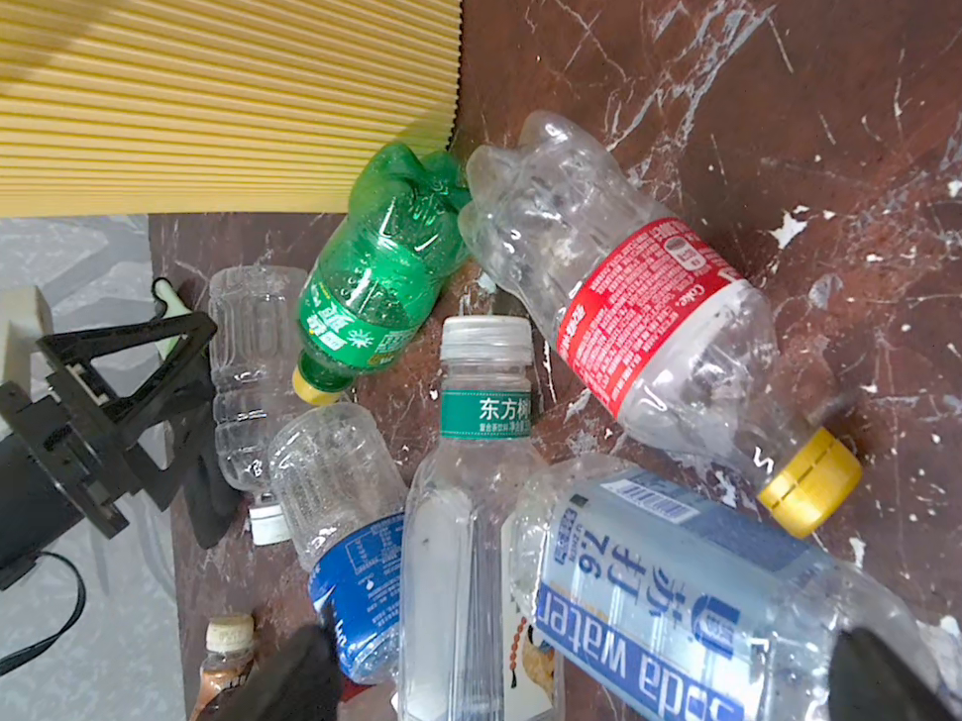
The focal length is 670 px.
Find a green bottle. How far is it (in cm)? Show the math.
Position in the image: (390, 258)
Opposite edges: (321, 250), (433, 305)
Span in the image = √((433 − 321)² + (305 − 250)²) = 125 px
Physical span ≈ 5.9 cm
Distance = focal length × physical span / span in the image = 670 × 5.9 / 125 = 31.6 cm
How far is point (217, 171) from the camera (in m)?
0.292
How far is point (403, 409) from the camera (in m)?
0.390
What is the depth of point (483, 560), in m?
0.259
